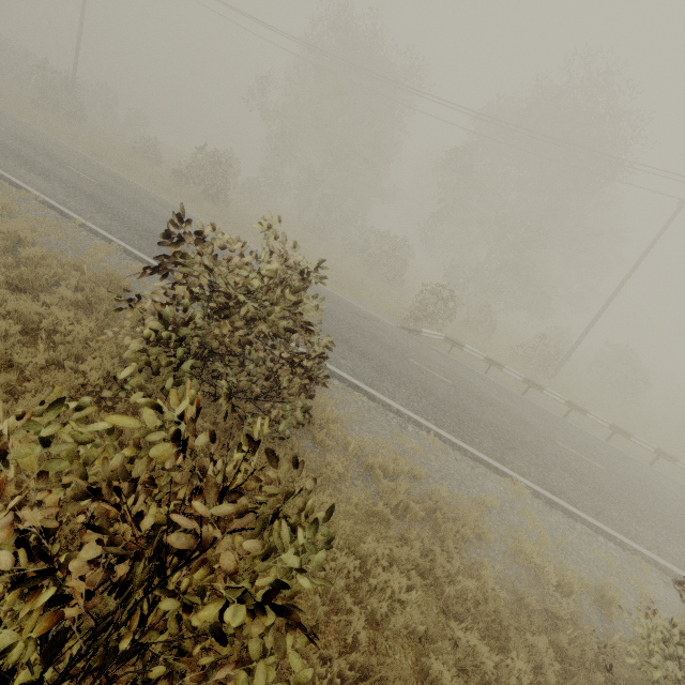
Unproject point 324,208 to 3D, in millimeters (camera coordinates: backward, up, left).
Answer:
(-28891, 11331, 1490)

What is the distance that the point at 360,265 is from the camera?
25953mm

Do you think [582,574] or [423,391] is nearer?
[582,574]

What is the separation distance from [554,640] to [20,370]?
9.56 metres

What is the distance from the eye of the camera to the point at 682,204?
17.8 meters

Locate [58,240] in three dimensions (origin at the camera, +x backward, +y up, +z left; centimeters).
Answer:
(-984, 294, 816)

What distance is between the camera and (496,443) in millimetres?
10094

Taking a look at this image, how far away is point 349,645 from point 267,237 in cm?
577

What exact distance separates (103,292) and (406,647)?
860 cm

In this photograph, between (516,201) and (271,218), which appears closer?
(271,218)

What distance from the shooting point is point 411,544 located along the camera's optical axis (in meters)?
5.88

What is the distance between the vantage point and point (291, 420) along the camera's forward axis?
6.84 m

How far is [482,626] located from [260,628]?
486cm

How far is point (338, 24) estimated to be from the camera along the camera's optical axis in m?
23.7

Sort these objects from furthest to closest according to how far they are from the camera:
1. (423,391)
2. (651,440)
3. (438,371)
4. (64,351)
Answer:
(651,440), (438,371), (423,391), (64,351)

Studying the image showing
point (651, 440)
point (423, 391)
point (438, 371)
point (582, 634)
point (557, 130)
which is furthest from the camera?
point (557, 130)

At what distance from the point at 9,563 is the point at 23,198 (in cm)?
1451

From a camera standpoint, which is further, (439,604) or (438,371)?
(438,371)

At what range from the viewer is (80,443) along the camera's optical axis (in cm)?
180

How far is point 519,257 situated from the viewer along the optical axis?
25.6m

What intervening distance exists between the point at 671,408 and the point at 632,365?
1014cm

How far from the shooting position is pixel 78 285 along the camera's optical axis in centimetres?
798
